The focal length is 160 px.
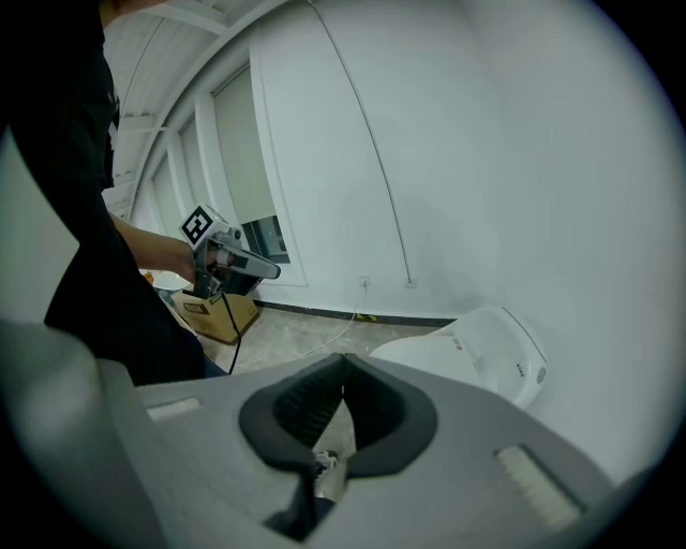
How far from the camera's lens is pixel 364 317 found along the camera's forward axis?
4.510 ft

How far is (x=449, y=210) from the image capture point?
32.79 inches

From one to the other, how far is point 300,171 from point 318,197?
23.5cm

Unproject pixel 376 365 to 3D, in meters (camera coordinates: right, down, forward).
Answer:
(0.019, 0.055, 0.089)

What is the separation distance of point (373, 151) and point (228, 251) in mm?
966

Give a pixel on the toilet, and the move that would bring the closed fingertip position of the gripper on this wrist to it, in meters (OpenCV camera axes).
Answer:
(479, 351), offset (0.528, 0.248, 0.375)

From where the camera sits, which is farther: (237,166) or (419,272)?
(237,166)

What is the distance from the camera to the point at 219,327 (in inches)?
46.10

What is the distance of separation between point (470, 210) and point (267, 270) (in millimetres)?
1091

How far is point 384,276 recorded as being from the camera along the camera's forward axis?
1.171 metres

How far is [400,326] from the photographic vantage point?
1.289 metres

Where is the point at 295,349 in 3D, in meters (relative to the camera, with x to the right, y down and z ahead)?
(-0.403, 0.624, 1.233)

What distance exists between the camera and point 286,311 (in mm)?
1693

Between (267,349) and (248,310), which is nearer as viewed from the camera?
(267,349)

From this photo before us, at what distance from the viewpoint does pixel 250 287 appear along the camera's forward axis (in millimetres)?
294

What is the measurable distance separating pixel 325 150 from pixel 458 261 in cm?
112.5

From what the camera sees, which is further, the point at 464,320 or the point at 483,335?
the point at 464,320

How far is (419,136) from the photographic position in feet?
2.300
